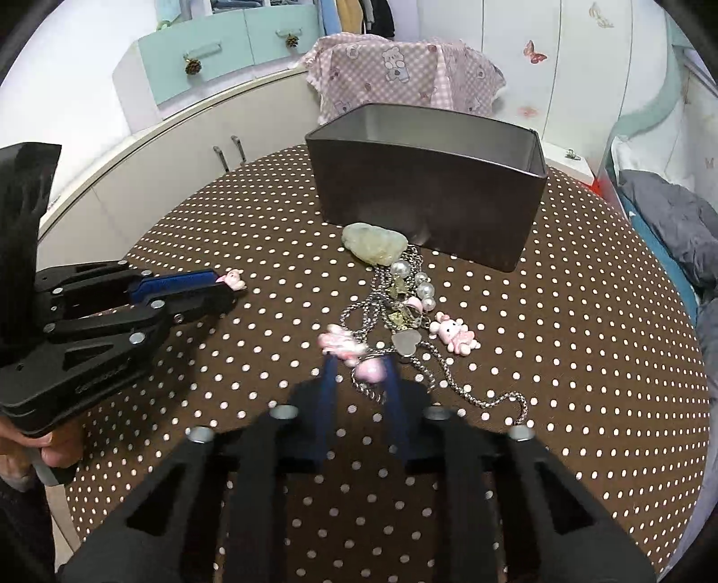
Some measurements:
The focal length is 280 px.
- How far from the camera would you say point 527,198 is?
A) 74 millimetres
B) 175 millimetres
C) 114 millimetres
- C)
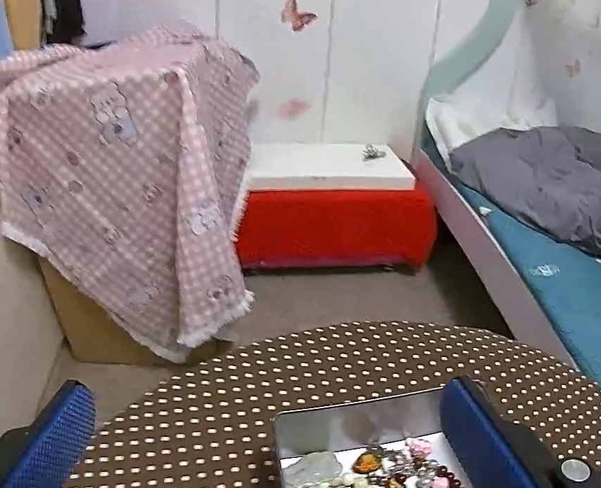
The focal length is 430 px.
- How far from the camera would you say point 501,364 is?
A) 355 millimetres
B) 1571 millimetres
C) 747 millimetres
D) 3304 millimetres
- A)
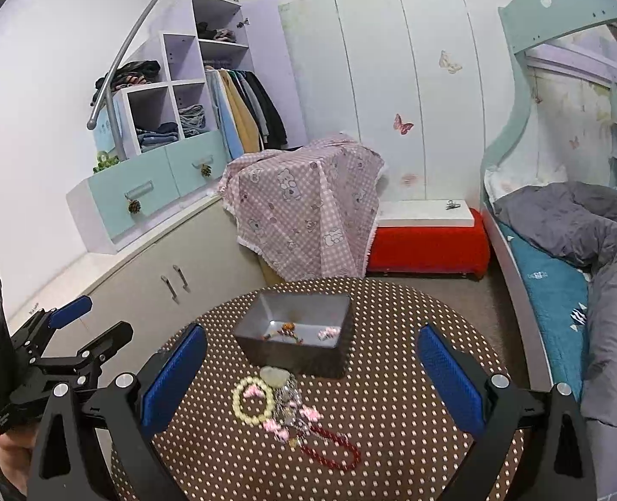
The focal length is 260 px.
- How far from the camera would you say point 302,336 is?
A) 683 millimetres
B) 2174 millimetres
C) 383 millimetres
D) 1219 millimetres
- C)
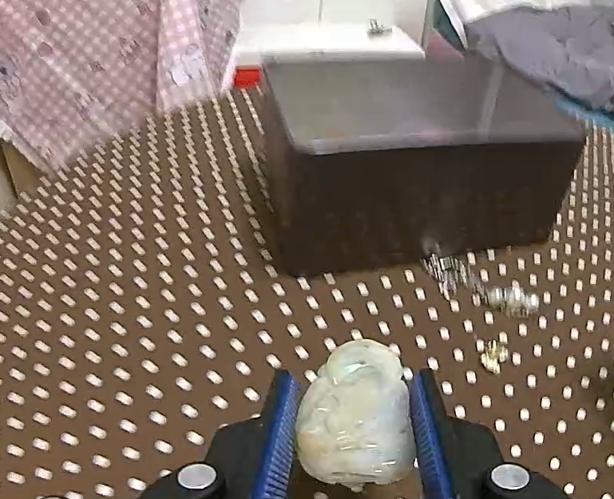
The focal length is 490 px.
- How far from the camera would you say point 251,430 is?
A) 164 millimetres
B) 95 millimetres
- B)
